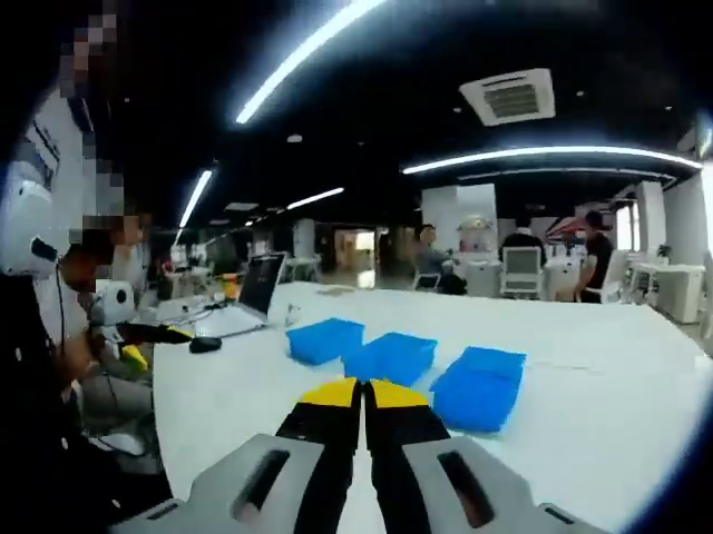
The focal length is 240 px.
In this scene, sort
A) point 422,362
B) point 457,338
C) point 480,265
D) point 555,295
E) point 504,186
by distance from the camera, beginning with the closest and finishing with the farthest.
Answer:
1. point 422,362
2. point 457,338
3. point 555,295
4. point 480,265
5. point 504,186

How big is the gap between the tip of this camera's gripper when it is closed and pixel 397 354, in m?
0.37

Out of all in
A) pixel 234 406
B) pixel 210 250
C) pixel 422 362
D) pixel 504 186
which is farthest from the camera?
pixel 210 250

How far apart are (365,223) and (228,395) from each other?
4.71 metres

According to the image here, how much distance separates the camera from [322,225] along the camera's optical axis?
4972mm

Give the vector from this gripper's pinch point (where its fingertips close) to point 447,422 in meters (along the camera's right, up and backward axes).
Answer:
(0.108, -0.158, -0.133)

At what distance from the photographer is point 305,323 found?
30.43 inches

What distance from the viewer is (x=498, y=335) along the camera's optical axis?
21.64 inches

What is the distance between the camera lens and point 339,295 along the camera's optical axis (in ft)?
4.12

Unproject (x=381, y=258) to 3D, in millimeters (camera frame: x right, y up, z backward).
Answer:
(421, 215, -4904)

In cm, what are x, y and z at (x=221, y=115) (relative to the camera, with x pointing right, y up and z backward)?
(-165.2, 181.6, -196.9)

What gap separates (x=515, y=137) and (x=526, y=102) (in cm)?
110.3

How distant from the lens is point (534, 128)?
203.7 cm

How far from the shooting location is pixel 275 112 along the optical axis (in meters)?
2.20

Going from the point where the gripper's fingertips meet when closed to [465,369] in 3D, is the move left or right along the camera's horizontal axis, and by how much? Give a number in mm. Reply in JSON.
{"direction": "right", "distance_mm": 163}

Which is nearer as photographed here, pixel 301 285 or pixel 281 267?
pixel 281 267

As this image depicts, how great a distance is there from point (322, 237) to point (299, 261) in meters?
0.75

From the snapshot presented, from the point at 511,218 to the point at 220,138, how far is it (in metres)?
5.38

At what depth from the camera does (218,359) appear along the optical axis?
45.9 cm

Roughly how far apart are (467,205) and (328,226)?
2.86m

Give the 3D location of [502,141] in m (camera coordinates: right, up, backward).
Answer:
(2.071, 1.863, -2.624)

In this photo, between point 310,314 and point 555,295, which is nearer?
point 310,314

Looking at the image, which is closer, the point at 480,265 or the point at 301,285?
the point at 301,285

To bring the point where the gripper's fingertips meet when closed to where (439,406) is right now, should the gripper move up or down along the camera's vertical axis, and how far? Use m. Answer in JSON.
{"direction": "down", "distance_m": 0.135}

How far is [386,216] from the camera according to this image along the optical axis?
481.9cm

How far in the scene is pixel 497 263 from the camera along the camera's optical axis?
9.318ft

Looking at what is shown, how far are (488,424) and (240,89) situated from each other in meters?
2.84
